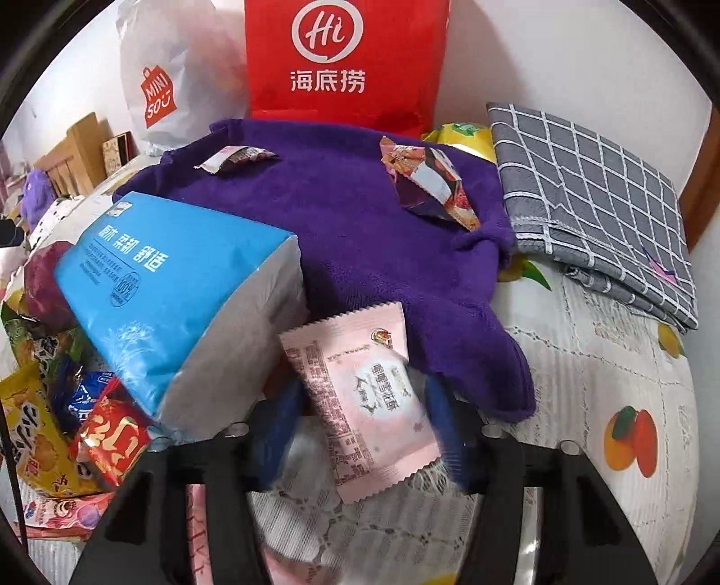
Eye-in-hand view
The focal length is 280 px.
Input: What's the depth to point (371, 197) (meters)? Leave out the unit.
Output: 0.217
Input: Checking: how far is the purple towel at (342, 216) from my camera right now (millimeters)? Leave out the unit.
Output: 199
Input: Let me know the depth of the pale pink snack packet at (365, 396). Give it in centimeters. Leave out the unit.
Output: 9.9
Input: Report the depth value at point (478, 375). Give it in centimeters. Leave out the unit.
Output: 11.4
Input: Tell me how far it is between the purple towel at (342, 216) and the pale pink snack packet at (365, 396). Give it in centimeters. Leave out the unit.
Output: 14.3
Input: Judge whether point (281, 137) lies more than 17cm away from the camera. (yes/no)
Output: Yes
